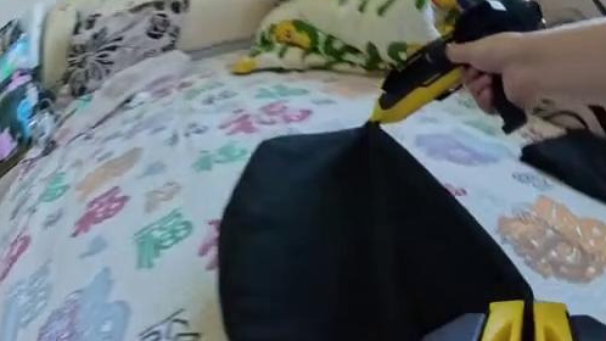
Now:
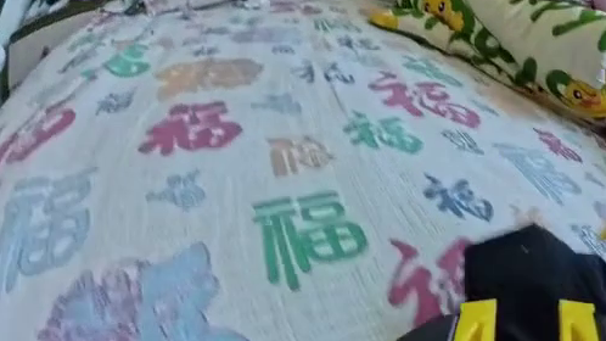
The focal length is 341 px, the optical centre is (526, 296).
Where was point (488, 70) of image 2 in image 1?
[341, 67]
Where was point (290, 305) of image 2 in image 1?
[147, 276]
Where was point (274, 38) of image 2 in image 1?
[153, 122]
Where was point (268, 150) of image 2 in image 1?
[144, 201]
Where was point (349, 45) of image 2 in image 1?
[211, 101]
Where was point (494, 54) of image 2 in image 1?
[343, 52]
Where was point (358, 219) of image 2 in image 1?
[190, 217]
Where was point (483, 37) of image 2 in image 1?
[329, 42]
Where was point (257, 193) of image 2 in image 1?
[135, 228]
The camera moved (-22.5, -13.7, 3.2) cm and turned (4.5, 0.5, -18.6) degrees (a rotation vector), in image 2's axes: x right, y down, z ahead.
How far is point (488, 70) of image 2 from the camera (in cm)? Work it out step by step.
Same point in image 1: (341, 67)
Lens distortion: too large to triangulate
Depth ~ 84.4 cm
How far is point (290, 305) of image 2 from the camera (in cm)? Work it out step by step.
Same point in image 1: (147, 276)
Lens distortion: too large to triangulate
Depth ~ 19.3 cm
